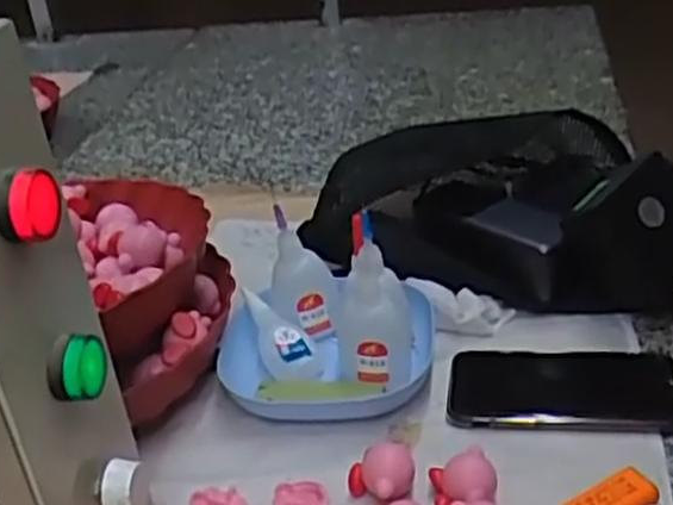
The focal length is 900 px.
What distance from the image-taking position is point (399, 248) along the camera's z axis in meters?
0.629

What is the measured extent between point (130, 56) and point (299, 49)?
289mm

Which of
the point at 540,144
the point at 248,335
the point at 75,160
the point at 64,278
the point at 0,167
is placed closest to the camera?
the point at 0,167

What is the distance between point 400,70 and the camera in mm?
1119

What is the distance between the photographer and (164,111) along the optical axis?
110.7 centimetres

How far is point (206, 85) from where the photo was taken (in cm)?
118.1

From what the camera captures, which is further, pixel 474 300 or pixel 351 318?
pixel 474 300

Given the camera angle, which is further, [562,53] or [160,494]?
[562,53]

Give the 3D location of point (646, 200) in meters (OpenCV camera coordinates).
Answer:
(0.202, -0.034, 0.580)

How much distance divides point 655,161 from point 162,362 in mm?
341

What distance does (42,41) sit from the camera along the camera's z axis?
1.475 meters

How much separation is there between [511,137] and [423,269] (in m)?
0.172

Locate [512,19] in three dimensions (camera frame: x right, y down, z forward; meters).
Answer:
(0.243, -0.321, 1.229)

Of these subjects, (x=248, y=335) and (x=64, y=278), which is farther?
(x=248, y=335)

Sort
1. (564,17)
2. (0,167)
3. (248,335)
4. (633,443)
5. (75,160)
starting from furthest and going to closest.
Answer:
1. (564,17)
2. (75,160)
3. (248,335)
4. (633,443)
5. (0,167)

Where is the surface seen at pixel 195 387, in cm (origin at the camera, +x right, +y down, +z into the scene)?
(-9.0, 8.7, 57.9)

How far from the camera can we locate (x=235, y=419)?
1.827 feet

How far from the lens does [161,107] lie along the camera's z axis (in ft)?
3.657

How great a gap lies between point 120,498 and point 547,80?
76.8 cm

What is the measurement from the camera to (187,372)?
545 mm

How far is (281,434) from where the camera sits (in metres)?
0.545

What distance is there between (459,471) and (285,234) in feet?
0.671

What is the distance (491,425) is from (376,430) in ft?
0.227
